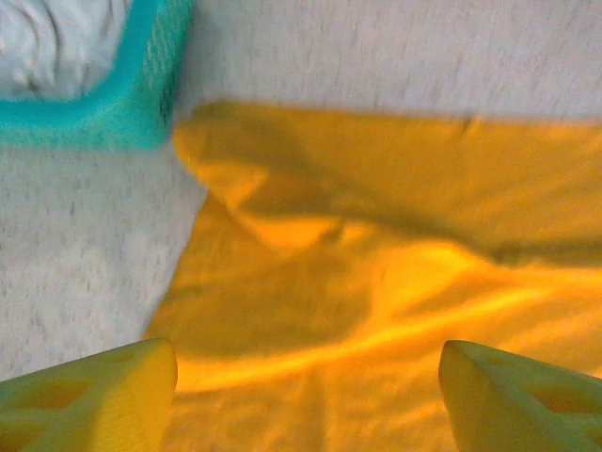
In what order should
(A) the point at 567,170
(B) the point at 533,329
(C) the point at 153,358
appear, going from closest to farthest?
1. (C) the point at 153,358
2. (B) the point at 533,329
3. (A) the point at 567,170

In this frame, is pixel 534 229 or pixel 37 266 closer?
pixel 534 229

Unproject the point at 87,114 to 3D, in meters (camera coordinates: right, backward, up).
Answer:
(-0.090, -0.153, 0.047)

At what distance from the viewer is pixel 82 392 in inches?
2.77

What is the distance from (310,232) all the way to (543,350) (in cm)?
15.0

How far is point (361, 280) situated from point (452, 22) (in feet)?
0.67

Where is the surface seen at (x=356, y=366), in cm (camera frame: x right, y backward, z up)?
(3.3, -21.4, -8.3)

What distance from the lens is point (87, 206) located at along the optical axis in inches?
10.09

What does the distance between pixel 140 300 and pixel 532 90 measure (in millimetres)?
301

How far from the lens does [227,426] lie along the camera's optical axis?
21.1cm

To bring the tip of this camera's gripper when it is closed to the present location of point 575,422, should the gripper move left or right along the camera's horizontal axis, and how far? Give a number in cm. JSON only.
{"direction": "right", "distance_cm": 4.2}

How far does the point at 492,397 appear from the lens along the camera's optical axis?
2.70 inches

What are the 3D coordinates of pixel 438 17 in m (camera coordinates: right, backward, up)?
(0.103, -0.272, 0.156)

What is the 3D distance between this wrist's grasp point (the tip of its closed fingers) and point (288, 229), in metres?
0.14

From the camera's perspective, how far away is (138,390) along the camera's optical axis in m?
0.08

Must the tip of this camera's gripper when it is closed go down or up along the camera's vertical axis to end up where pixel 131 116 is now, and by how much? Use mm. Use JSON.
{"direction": "up", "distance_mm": 93}

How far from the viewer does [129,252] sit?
245mm

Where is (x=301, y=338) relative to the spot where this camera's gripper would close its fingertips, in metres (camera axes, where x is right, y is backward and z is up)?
(-0.001, -0.127, -0.034)

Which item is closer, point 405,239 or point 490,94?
point 405,239

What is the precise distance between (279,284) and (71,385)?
0.16 m

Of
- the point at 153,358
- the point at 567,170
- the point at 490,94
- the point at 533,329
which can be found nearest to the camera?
the point at 153,358

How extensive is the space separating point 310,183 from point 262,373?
122 millimetres

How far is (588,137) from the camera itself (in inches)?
9.35

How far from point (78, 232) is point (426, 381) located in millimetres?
245

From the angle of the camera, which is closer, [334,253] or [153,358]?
[153,358]

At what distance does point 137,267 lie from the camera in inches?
9.53

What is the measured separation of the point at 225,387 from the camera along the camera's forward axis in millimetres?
217
